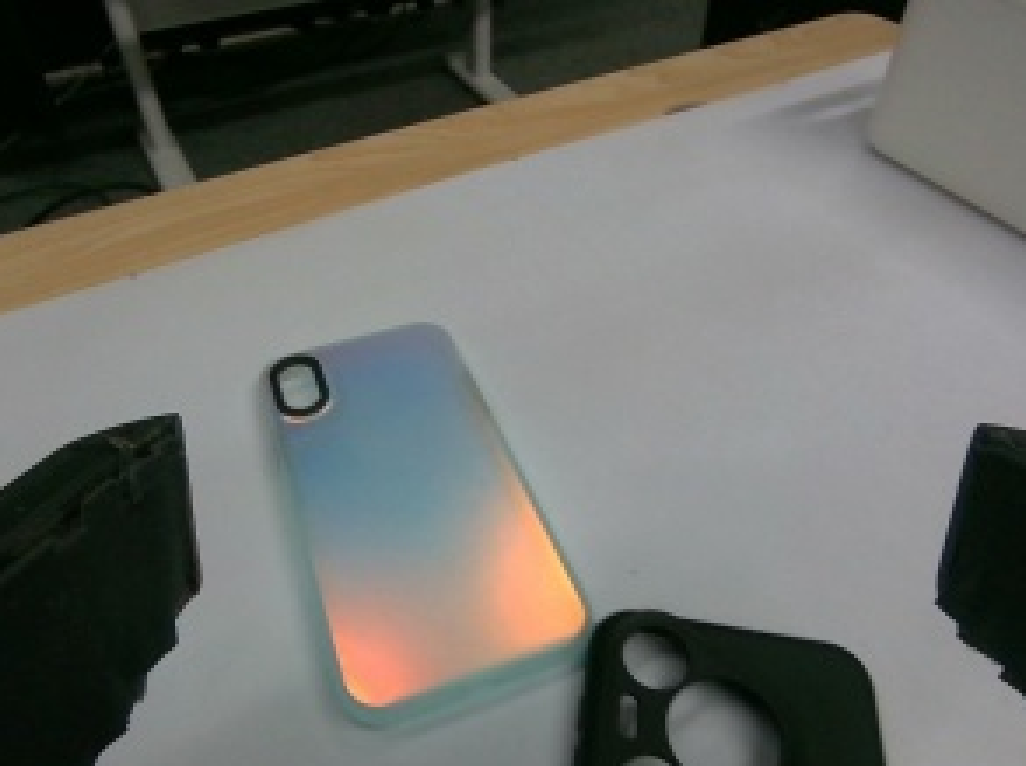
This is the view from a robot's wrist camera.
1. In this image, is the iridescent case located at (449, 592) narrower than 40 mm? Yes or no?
no
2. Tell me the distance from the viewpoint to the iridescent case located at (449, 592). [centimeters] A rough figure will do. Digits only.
23
